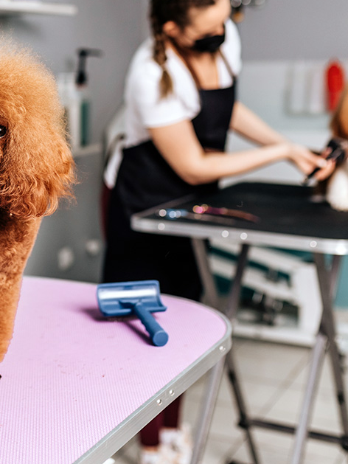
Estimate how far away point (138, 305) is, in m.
1.240
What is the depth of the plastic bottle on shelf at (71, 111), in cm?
293.6
